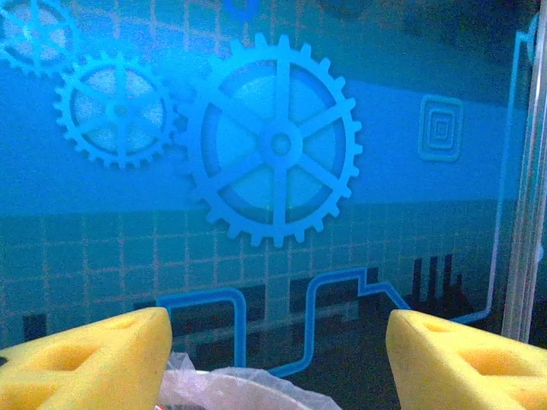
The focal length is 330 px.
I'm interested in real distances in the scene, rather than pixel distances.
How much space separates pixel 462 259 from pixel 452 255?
0.04 m

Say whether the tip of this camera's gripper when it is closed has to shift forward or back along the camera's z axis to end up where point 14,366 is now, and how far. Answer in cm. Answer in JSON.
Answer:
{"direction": "back", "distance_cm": 3.2}

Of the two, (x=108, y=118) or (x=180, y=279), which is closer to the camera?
(x=108, y=118)

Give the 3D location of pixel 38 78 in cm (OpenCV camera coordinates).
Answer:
(-23.5, -12.7, 33.0)

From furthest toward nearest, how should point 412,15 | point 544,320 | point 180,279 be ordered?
point 544,320 > point 412,15 > point 180,279

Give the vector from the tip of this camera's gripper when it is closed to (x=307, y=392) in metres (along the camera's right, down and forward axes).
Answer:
(0.022, 0.093, 0.130)

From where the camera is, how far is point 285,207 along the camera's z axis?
475 millimetres

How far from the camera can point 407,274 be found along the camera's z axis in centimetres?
60.4

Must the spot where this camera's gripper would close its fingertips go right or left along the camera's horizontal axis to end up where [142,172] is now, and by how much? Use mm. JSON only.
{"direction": "left", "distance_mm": 153}

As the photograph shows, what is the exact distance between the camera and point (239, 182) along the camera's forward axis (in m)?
0.44

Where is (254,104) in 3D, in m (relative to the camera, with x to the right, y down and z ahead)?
(-0.025, -0.132, 0.438)

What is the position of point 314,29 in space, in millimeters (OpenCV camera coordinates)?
(57, -245, 463)

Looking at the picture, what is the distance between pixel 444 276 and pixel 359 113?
1.226 ft

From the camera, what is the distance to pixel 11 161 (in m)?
0.33

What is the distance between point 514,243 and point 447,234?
0.22 m

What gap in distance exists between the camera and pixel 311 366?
0.53 m

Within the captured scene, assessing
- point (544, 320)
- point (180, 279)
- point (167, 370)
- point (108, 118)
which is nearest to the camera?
point (167, 370)

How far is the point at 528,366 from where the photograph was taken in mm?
62

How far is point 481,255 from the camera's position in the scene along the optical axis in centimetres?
69.6

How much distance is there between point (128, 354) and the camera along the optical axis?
7.0 centimetres

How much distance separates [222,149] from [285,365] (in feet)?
1.09

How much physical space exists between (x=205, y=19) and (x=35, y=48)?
0.18 m

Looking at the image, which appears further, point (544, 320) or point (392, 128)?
point (544, 320)

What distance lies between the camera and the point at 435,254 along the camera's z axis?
2.074ft

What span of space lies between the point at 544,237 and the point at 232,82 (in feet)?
2.41

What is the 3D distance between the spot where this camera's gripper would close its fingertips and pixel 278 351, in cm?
44.2

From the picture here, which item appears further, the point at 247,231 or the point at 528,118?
the point at 528,118
